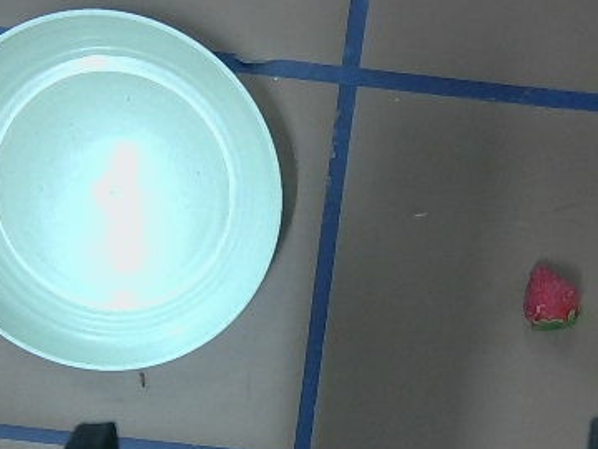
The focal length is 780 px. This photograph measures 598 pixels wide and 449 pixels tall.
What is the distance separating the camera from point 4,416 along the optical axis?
0.477m

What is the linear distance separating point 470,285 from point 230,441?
176mm

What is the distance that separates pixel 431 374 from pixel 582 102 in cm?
18.0

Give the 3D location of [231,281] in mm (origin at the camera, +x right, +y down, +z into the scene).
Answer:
(-38, 33, 443)

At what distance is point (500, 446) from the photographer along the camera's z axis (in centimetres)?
47.6

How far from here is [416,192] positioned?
0.447 m

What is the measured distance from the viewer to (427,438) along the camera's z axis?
18.72 inches

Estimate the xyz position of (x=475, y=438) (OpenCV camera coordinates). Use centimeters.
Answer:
(10.9, 13.2, 47.5)

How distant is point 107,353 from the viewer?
447mm

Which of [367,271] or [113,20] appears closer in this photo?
[113,20]

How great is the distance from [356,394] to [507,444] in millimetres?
99

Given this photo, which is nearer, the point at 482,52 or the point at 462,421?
the point at 482,52

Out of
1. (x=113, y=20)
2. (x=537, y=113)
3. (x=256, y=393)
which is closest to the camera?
(x=113, y=20)

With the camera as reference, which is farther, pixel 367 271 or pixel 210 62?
pixel 367 271

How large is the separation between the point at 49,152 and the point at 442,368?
0.861ft

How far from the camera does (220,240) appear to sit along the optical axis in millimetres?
445

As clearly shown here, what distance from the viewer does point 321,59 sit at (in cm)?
43.4

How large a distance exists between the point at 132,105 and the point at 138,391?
6.81 inches

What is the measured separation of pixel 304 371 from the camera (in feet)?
1.537

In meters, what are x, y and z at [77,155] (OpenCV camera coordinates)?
(-0.125, -0.039, 0.440)

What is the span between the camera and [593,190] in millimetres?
445

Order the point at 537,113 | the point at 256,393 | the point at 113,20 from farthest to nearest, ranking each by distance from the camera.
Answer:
the point at 256,393
the point at 537,113
the point at 113,20

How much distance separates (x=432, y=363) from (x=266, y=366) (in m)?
0.100
